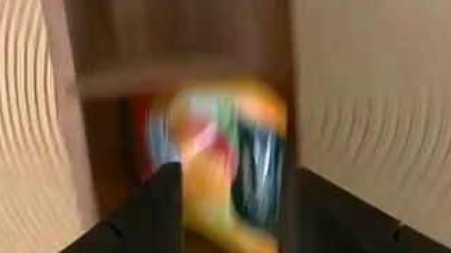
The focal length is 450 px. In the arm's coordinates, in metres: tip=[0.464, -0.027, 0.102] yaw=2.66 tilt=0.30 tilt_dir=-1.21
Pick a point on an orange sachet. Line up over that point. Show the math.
Orange sachet: pixel (224, 166)
Where the gripper would land: (256, 152)
Error right in the image ≈ -0.010 m
Error up in the image ≈ -0.005 m
Image right, in the arm's axes = (cos(yaw), sin(yaw)) = (cos(2.66), sin(2.66)) = (-0.886, 0.463)
Image up, in the arm's axes = (-sin(yaw), cos(yaw)) = (-0.463, -0.886)
Move = error right × image right + error up × image up = -0.010 × (-0.886, 0.463) + (-0.005) × (-0.463, -0.886) = (0.011, 0.000) m
New position = tip + move = (0.464, -0.027) + (0.011, 0.000) = (0.475, -0.027) m
Distance to move = √(0.011² + 0.000²) = 0.011 m
Lined up before moving (within 0.02 m)? 0.011 < 0.02, so yes
